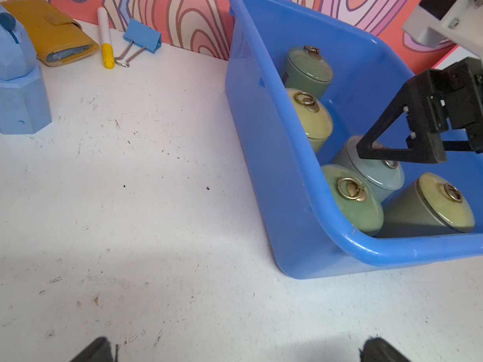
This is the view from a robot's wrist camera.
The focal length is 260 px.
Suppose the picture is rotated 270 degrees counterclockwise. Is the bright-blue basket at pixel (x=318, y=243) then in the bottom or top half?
bottom

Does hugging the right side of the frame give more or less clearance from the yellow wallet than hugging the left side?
more

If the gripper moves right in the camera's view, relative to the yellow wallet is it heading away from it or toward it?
away from it

